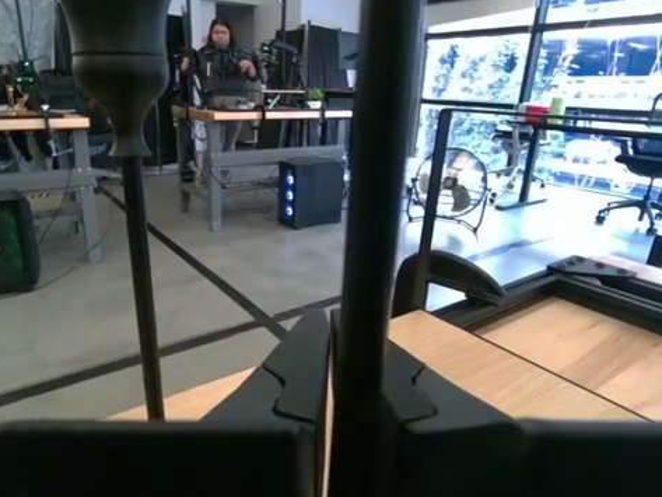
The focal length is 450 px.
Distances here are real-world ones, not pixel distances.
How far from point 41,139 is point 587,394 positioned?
3055 millimetres

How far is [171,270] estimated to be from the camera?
266.2 cm

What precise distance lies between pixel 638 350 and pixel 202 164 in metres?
3.291

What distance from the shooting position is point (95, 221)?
9.018 ft

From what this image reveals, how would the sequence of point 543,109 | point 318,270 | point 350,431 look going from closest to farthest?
point 350,431 < point 318,270 < point 543,109

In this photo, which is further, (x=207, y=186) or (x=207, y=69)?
(x=207, y=186)

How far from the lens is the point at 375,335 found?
0.066 meters

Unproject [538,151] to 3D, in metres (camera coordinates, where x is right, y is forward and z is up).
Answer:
(1.769, 4.073, 0.832)

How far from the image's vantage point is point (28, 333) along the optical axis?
1.912m

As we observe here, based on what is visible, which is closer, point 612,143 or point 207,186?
point 207,186

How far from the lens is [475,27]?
15.506 feet

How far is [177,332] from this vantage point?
6.598ft

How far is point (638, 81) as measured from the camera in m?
3.835

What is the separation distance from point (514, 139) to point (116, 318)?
360.9 cm

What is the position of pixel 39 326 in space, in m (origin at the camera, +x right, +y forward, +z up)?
(-1.357, 1.981, -0.365)

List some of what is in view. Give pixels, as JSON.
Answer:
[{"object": "black thin-stemmed candle stick holder", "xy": [377, 207]}]

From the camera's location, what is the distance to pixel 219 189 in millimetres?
3287

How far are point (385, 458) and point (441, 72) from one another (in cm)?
547.4
